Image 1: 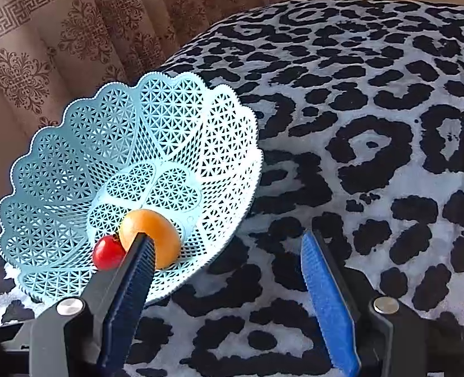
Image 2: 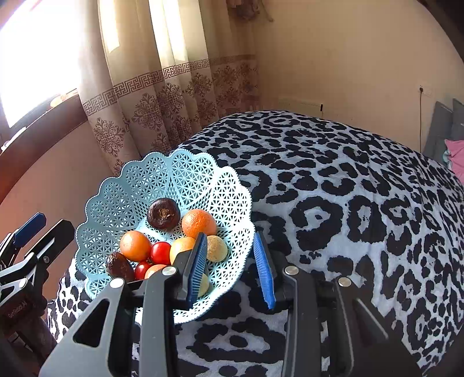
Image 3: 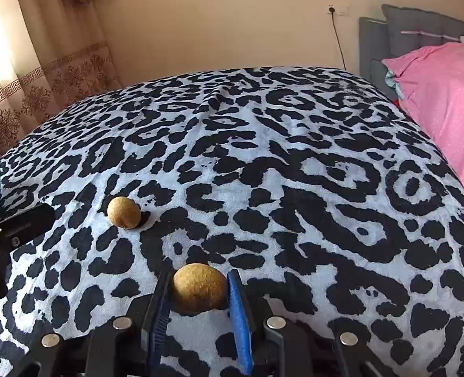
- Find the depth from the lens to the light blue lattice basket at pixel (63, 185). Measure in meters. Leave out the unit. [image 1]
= 0.291
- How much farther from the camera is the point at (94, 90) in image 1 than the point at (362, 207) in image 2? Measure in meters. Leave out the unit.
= 0.483
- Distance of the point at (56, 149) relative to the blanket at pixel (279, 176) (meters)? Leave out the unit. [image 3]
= 0.349
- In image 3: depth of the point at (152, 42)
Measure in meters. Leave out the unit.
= 1.352
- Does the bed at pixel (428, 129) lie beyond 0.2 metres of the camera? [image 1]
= yes
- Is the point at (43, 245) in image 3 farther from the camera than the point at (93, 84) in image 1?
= no
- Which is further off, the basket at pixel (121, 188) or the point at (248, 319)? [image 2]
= basket at pixel (121, 188)
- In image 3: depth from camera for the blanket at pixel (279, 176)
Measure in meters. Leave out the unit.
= 0.214
